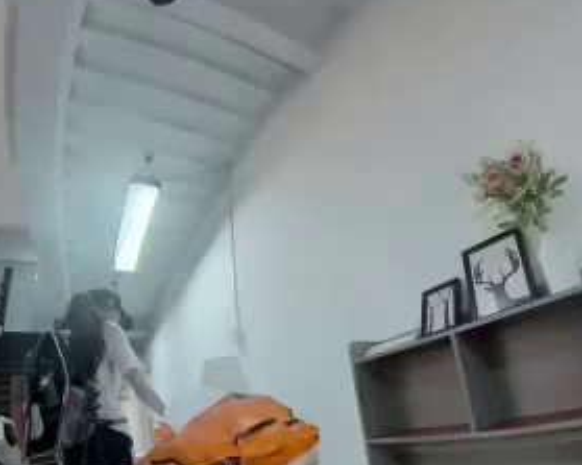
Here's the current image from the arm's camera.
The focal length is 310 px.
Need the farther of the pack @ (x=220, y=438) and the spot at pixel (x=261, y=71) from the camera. That's the spot at pixel (x=261, y=71).
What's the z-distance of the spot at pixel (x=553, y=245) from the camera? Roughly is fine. Somewhere near 18 inches.
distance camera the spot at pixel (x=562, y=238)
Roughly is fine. 19 inches, roughly.
